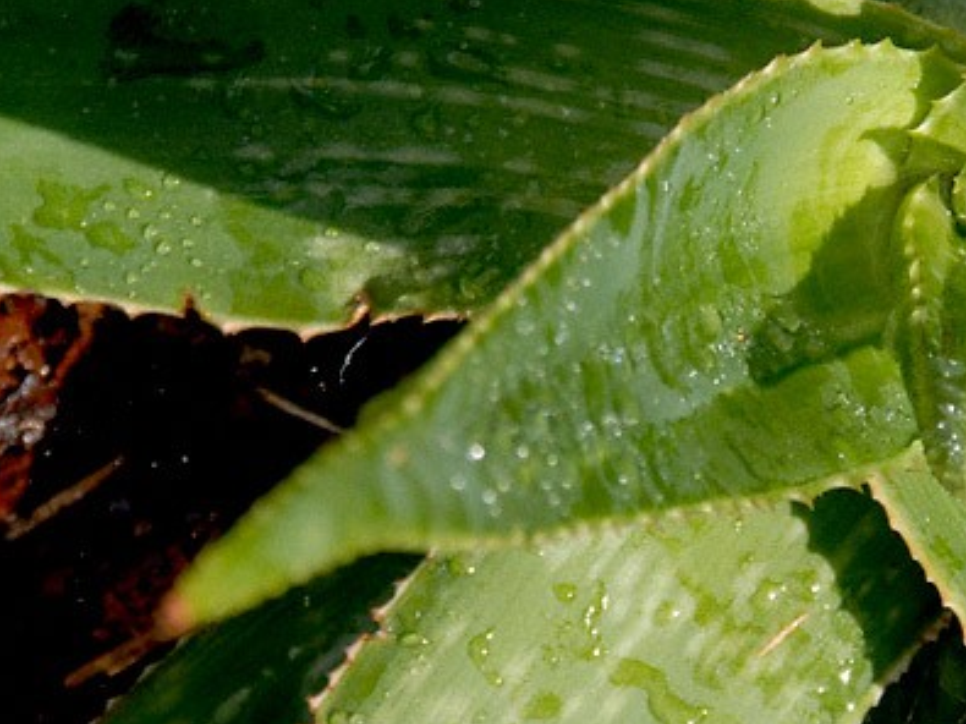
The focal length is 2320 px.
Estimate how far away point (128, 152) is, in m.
0.362
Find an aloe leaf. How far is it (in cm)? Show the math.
Pixel: (646, 348)
Edge pixels: (177, 612), (947, 84)
Size in the image = √((947 − 177)² + (612 − 84)²) = 934 px
Actual size ≈ 12.6 cm
Depth = focal length × actual size ÷ size in the image = 2320 × 12.6 ÷ 934 = 31.3 cm
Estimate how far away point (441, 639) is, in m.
0.374
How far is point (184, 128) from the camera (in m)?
0.363
